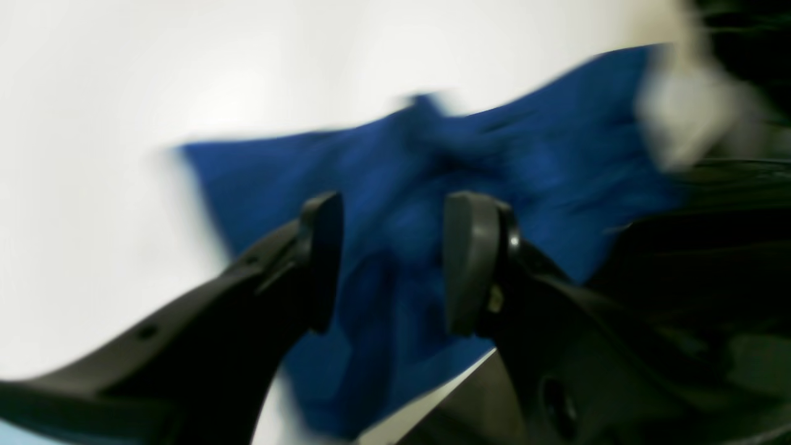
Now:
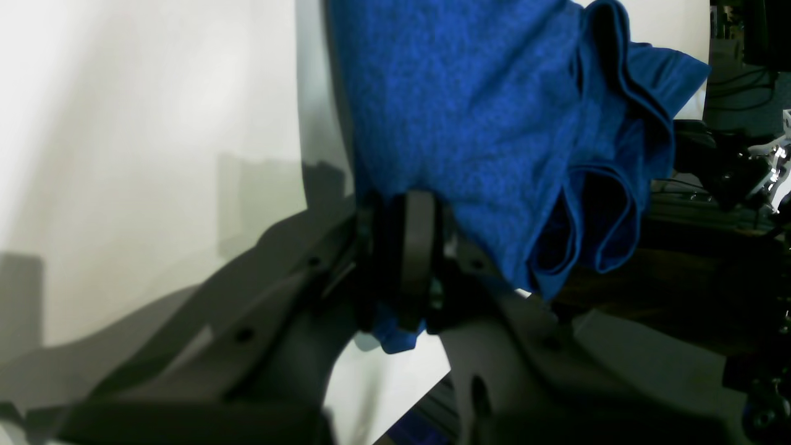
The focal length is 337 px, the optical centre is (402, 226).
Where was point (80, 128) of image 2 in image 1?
out of view
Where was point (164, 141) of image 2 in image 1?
out of view
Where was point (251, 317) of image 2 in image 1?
on the gripper
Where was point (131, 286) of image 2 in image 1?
out of view
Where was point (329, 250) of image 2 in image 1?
on the gripper
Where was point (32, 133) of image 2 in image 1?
out of view
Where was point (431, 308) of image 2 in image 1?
on the gripper
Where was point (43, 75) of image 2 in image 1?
out of view
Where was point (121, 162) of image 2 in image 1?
out of view
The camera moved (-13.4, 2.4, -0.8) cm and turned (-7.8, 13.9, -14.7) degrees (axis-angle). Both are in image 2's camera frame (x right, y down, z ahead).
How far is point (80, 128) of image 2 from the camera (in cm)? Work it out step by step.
In image 1: out of view, so can't triangulate
Depth ~ 8.1 cm
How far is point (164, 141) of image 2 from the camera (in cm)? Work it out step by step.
In image 1: out of view, so can't triangulate
Depth ~ 9.3 cm
